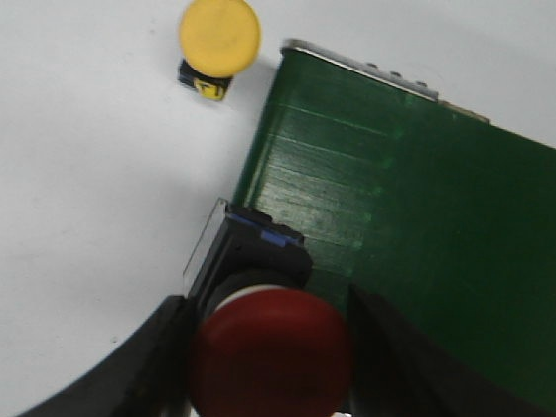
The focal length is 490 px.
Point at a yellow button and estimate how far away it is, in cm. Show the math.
Location: (217, 40)
Opposite edges: (181, 50), (258, 50)
Size in the image = 258 - 181 = 77 px
True size: about 3.5 cm
Depth = focal length * true size / size in the image = 490 * 3.5 / 77 = 22.3 cm
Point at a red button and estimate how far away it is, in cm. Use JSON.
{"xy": [271, 365], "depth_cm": 10.4}
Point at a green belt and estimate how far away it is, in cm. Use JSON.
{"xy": [428, 248], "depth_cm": 25.4}
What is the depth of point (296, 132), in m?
0.237
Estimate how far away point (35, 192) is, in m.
0.286
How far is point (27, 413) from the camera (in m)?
0.070
